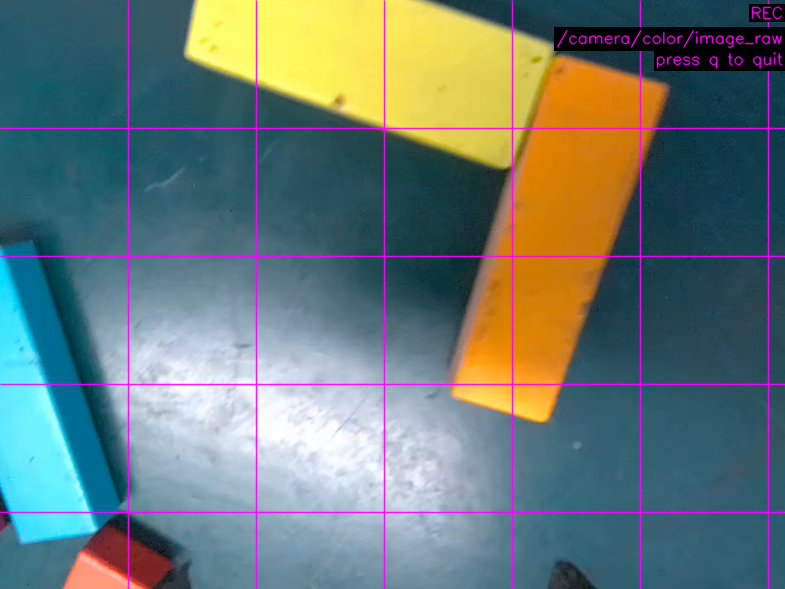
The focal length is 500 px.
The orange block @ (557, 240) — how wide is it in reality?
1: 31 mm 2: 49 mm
1
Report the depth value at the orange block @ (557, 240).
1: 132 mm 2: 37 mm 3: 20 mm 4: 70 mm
1
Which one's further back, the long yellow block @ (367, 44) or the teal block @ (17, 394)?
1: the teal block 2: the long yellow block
1
